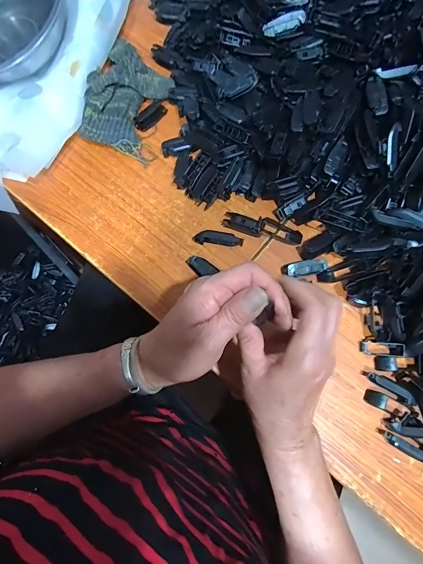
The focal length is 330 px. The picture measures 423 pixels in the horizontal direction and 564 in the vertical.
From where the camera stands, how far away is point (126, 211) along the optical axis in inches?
15.91

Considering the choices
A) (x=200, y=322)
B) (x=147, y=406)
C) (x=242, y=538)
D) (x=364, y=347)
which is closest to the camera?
(x=200, y=322)

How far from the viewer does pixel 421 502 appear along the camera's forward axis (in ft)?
1.068

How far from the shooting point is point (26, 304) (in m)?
0.875

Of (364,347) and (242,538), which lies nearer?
(242,538)

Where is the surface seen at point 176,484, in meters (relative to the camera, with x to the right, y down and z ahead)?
(-0.033, 0.190, 0.308)

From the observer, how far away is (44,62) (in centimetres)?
42.7

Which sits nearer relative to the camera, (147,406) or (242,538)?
(242,538)

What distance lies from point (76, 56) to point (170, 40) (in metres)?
0.128

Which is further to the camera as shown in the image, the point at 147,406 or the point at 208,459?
the point at 147,406

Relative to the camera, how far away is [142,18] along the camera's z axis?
1.562ft

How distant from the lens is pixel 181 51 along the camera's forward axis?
446 millimetres

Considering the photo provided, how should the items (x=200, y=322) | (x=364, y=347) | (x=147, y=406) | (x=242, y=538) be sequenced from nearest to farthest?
1. (x=200, y=322)
2. (x=242, y=538)
3. (x=364, y=347)
4. (x=147, y=406)

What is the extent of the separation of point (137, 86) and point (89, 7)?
11.1 cm

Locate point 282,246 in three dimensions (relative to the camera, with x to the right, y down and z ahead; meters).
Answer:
(0.085, -0.042, 0.393)

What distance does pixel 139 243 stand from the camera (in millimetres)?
390

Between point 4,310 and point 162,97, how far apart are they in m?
0.731

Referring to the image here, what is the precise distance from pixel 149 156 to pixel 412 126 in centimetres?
29.9

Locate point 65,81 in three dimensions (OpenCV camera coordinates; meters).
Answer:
(-0.186, -0.255, 0.417)

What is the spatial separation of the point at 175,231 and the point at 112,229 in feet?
0.249

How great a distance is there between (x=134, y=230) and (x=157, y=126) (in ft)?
0.487

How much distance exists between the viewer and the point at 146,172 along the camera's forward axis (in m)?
0.417

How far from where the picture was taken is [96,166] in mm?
415
